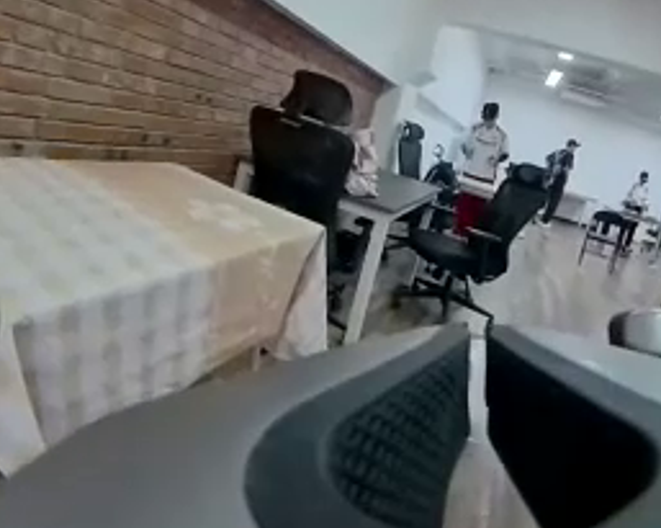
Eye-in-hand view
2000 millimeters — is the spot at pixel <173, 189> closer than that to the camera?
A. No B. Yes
B.
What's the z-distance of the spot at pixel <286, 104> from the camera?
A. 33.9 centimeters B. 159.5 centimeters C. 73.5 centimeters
B.
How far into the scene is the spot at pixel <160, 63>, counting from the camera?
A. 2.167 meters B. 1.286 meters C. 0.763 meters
B.
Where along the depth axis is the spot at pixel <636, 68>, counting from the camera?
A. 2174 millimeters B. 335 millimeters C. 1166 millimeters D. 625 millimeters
A.
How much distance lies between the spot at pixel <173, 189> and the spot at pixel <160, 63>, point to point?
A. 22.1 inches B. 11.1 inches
A.
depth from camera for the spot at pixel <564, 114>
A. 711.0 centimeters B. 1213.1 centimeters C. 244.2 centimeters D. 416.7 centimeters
D.
